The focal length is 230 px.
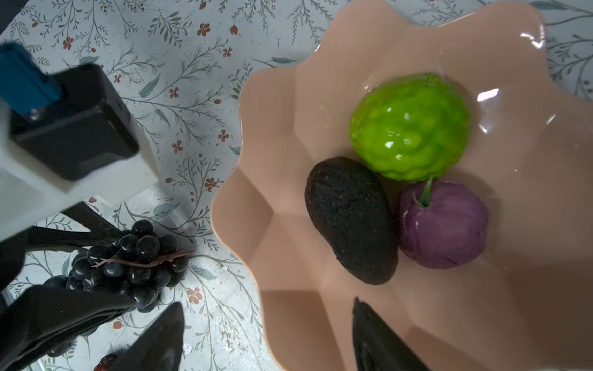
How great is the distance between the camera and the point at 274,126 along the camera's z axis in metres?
0.19

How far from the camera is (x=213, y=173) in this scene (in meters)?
0.24

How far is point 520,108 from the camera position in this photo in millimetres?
178

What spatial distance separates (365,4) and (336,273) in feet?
0.62

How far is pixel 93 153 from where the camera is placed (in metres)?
0.08

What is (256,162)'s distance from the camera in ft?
0.62

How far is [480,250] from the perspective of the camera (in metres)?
0.16

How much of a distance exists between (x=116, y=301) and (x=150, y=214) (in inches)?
4.56

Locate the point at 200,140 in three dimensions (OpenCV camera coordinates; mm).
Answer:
(-106, -46, 245)

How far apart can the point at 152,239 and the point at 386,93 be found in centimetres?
20.9

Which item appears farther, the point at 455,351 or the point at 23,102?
the point at 455,351

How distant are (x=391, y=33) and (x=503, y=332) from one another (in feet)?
0.65

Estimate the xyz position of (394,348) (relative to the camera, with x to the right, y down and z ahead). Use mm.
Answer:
(28, 45, 74)

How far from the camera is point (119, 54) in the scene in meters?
0.27

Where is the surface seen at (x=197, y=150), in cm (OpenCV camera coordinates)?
(-10.9, -3.6, 24.4)

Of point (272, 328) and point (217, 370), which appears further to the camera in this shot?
point (217, 370)

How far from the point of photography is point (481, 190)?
7.67 inches

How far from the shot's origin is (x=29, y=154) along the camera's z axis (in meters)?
0.07

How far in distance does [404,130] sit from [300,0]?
20.0cm

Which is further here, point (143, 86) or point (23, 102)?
point (143, 86)

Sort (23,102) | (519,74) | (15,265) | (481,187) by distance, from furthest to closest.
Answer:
(481,187), (519,74), (15,265), (23,102)

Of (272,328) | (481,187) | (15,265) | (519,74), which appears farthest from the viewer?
(481,187)

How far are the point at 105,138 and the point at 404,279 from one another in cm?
20.8
